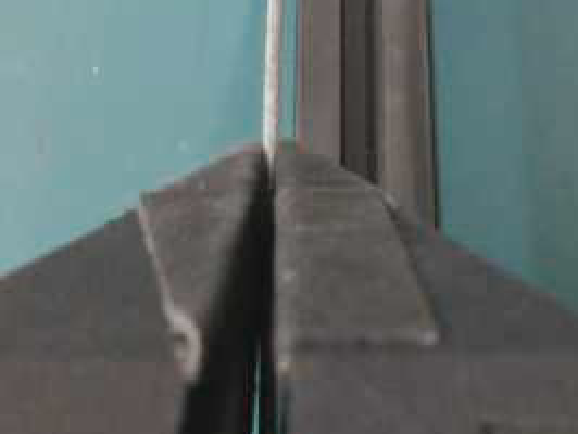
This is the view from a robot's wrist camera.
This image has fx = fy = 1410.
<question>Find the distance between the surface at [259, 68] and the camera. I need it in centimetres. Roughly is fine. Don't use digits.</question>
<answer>Twenty-five centimetres.</answer>
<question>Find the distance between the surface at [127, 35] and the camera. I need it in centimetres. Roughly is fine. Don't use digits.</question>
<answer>Twenty-five centimetres.</answer>
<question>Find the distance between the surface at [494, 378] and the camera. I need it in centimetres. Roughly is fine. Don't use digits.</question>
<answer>Eight centimetres.</answer>
